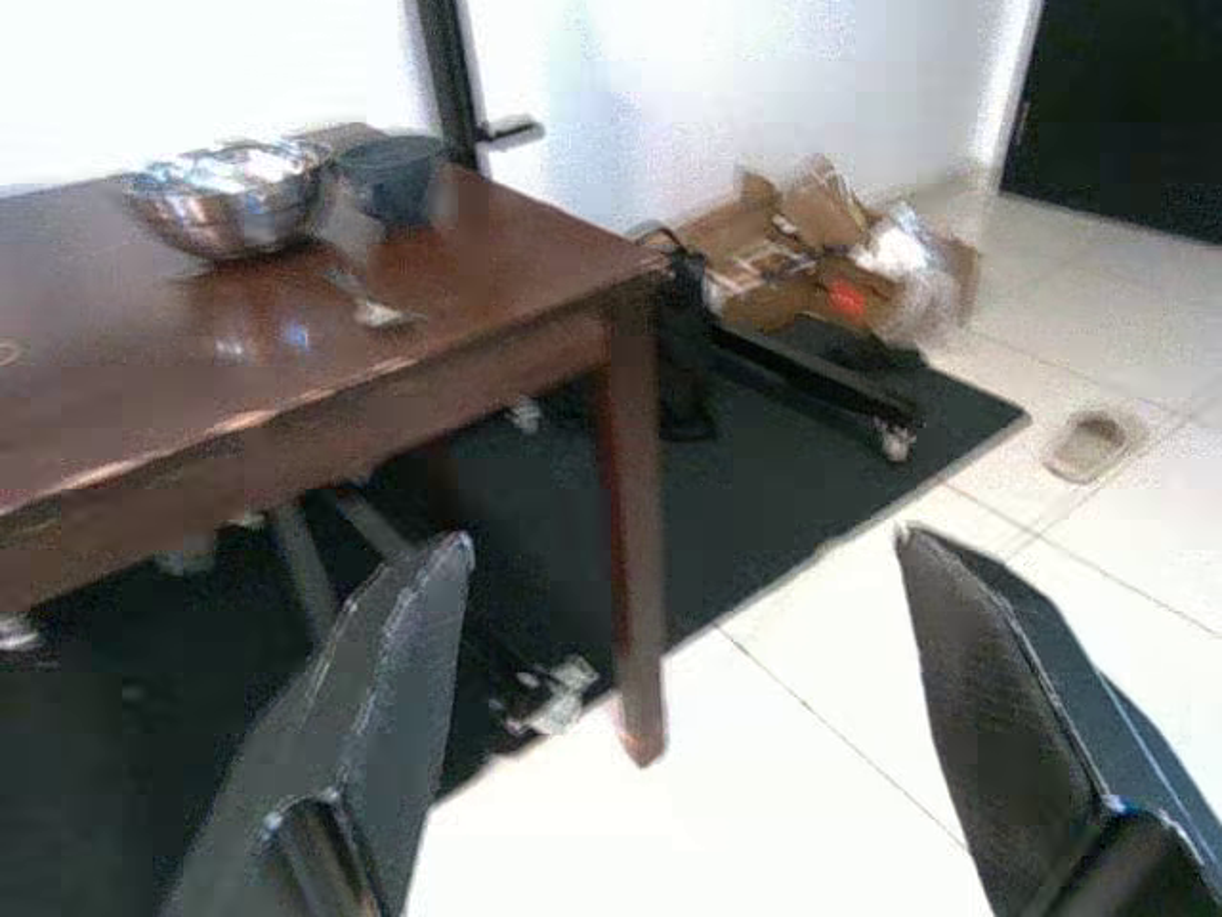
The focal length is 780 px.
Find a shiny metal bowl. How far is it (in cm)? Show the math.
Position in the image: (239, 199)
Edge pixels: (141, 219), (331, 181)
Span in the image = √((331 - 141)² + (219 - 181)²) = 194 px
Actual span ≈ 14.2 cm
Distance from the camera = focal length · actual span / span in the image = 780 · 14.2 / 194 = 57.1 cm
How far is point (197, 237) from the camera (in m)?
0.588
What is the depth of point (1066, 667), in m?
0.077
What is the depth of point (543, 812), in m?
0.885
